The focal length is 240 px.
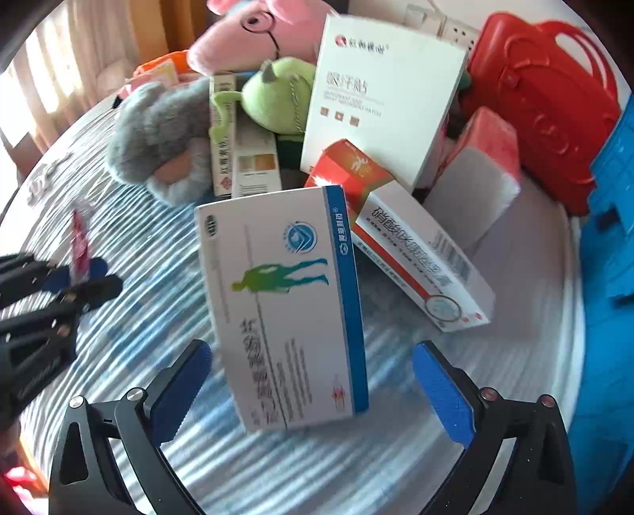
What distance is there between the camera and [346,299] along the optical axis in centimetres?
10.0

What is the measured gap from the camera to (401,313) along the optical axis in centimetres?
14.9

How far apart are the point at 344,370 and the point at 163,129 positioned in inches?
8.14

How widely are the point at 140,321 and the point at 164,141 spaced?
0.138m

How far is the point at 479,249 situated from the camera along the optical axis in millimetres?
176

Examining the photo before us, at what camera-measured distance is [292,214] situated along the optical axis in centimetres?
9.6

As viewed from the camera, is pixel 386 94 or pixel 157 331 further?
pixel 157 331

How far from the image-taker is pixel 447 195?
0.141 m

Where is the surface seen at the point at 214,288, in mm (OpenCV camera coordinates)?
(-40, 8, 94)

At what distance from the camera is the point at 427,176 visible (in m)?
0.143

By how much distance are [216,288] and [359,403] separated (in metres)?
0.083

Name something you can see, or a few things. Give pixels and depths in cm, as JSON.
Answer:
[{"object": "white blue-edged box", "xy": [286, 300], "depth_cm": 9.6}]

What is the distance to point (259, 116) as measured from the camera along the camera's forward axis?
134mm

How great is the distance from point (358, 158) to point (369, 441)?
15.4 centimetres

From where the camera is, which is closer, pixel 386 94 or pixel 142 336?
pixel 386 94

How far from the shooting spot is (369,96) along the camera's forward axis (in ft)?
0.323

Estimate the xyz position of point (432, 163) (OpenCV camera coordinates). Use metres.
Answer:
(0.078, -0.069, 0.136)

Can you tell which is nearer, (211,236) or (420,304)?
(211,236)
